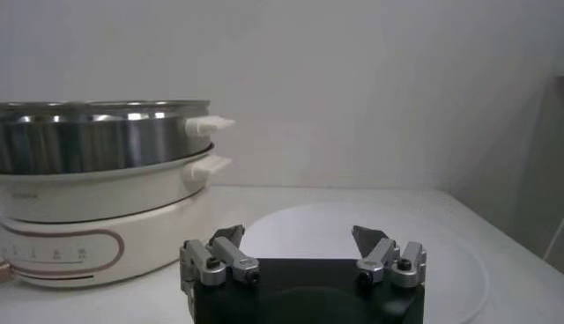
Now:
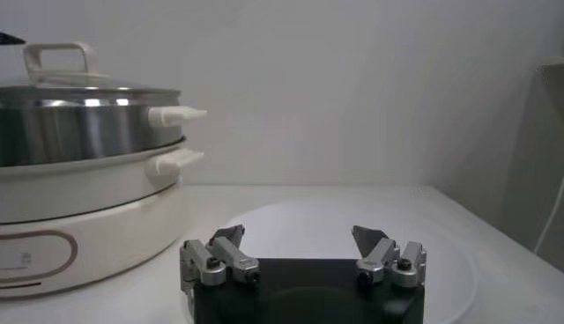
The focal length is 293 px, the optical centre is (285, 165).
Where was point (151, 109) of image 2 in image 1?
[187, 121]
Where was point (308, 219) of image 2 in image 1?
[326, 221]
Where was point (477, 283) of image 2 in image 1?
[486, 284]
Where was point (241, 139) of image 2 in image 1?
[259, 143]
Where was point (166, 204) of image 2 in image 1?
[198, 206]
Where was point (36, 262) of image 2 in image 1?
[89, 258]
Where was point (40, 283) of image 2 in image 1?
[93, 276]
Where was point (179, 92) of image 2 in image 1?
[208, 103]
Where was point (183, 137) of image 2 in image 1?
[211, 144]
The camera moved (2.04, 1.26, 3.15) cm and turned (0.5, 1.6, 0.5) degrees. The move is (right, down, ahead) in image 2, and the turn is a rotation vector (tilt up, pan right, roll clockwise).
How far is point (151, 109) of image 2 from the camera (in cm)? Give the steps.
In image 1: (187, 121)
Lens distortion: small
Without the rotation = (187, 121) rotated by (-0.5, -1.6, -0.5) degrees = (178, 124)
Parallax in x = 178 − 151 = 27 px
Pixels from centre = 178 − 285 = -107 px
Depth = (focal length × move right − pixels from centre × move ahead) ÷ parallax = (293 × 2.04 − (-107) × 3.15) ÷ 27 = (597.72 − (-337.05)) ÷ 27 = 934.77 ÷ 27 = 34.6 cm
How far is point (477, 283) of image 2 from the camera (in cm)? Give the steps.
In image 1: (486, 284)
Lens distortion: small
Without the rotation = (486, 284) rotated by (-0.5, -1.6, -0.5) degrees = (476, 283)
Parallax in x = 476 − 477 = -1 px, too small to triangulate
Depth ≈ 27.3 cm
